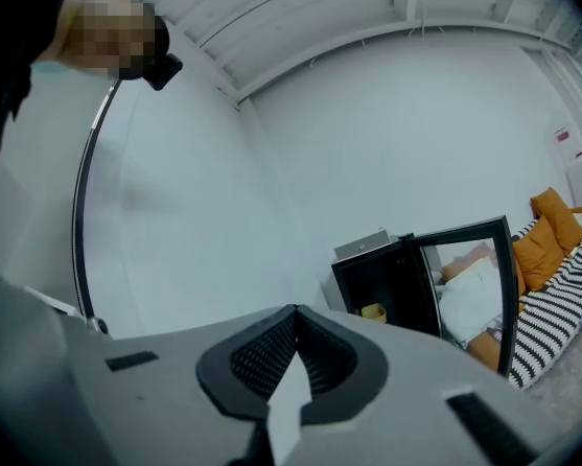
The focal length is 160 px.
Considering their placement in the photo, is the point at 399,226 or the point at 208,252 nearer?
the point at 208,252

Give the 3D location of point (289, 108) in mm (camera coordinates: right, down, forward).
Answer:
(-17, -1092, 1165)

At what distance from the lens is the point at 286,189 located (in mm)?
1162

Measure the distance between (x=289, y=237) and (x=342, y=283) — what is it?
52.6 centimetres

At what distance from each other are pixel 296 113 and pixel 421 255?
1357 millimetres

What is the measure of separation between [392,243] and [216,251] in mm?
735

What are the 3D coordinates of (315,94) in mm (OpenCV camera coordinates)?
(196, -1183, 1078)

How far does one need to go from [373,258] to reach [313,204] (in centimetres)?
59.1

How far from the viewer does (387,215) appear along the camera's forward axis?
910mm

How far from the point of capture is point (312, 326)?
0.087 metres

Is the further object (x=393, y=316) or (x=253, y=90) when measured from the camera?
(x=253, y=90)

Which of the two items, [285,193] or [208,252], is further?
[285,193]

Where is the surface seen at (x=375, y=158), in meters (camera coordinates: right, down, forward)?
(0.569, -0.506, 0.926)

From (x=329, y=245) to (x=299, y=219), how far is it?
28.1 cm

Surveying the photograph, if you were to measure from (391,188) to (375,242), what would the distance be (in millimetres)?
521

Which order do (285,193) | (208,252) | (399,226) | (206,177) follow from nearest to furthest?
1. (208,252)
2. (206,177)
3. (399,226)
4. (285,193)

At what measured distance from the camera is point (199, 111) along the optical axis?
785 millimetres

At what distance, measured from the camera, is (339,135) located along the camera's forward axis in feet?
3.334

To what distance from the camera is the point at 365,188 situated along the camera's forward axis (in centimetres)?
95.8

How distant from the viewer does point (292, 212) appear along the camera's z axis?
3.655 ft

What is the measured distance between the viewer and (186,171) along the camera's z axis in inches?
23.45

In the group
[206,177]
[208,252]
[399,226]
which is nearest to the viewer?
[208,252]

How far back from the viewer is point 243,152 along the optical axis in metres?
1.144
